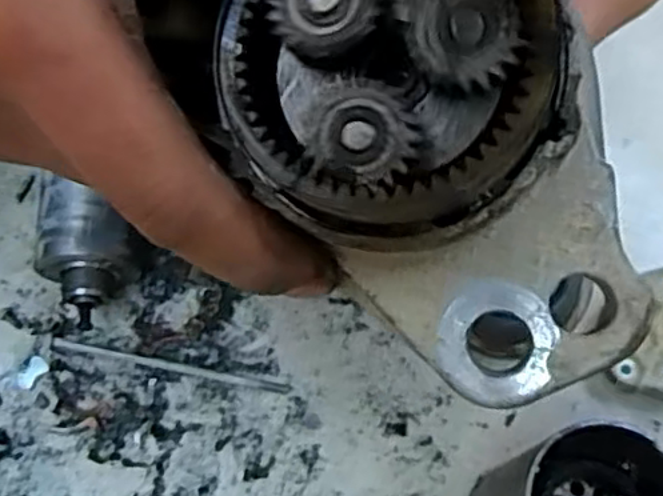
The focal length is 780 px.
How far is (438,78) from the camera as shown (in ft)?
0.46

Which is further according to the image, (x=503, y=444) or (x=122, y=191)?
(x=503, y=444)

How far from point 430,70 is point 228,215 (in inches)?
1.72

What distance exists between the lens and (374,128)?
13.9 cm

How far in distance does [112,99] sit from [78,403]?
291 mm

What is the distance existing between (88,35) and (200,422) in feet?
0.95

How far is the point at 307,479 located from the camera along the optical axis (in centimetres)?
38.2

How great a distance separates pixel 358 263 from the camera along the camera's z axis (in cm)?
16.6

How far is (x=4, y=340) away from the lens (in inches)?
15.52

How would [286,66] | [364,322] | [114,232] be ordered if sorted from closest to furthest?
[286,66] < [114,232] < [364,322]

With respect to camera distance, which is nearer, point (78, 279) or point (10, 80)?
point (10, 80)

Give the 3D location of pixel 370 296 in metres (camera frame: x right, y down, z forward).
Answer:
(0.008, 0.010, 0.165)

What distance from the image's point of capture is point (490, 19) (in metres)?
0.14

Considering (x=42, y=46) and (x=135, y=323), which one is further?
(x=135, y=323)

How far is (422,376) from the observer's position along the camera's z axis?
0.41m

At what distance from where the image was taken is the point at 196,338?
402 millimetres

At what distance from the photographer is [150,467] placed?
14.89 inches

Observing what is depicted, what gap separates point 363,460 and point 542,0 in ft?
0.96

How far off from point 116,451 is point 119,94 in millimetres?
289

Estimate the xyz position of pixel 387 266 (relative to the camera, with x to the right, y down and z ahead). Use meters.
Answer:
(0.012, 0.004, 0.165)

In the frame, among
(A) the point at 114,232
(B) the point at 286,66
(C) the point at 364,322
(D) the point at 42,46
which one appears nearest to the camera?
(D) the point at 42,46

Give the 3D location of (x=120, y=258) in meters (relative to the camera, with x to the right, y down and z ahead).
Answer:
(-0.102, 0.005, 0.375)
